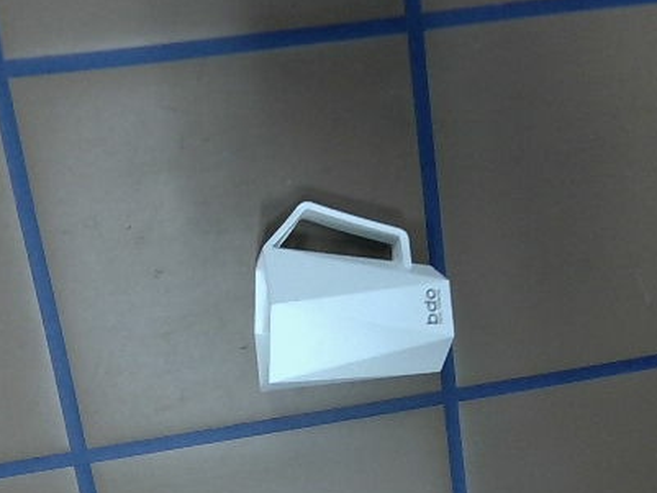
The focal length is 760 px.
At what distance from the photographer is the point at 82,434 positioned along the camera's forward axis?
0.47 m

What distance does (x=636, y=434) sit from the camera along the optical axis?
52.2cm

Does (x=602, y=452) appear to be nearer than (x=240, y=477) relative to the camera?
No

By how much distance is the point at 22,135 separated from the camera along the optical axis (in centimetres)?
43.7

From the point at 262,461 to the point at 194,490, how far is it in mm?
48

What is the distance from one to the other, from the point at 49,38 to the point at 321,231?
18.8cm

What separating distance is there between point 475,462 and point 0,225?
33.8 centimetres

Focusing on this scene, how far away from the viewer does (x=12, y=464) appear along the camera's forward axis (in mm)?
466

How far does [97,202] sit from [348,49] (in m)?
0.17

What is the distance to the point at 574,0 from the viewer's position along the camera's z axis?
46.8 centimetres

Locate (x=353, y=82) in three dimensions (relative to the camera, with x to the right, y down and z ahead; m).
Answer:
(0.015, -0.097, 0.457)

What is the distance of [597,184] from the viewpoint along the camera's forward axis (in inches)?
19.24

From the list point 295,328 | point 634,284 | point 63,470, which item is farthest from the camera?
point 634,284

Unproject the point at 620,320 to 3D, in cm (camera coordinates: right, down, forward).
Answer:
(19.6, 5.0, 50.6)

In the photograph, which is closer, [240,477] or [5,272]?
[5,272]

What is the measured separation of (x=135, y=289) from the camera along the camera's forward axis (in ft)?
1.50

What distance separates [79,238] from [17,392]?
4.08 inches

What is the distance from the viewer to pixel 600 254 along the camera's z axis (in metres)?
0.50

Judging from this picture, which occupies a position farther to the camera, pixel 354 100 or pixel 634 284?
pixel 634 284

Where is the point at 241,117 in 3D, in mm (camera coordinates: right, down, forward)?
(-51, -76, 451)

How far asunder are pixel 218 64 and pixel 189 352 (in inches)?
6.86

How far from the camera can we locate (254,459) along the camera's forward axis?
1.598 ft

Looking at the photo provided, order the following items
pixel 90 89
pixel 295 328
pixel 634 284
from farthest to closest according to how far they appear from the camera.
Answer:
pixel 634 284, pixel 90 89, pixel 295 328
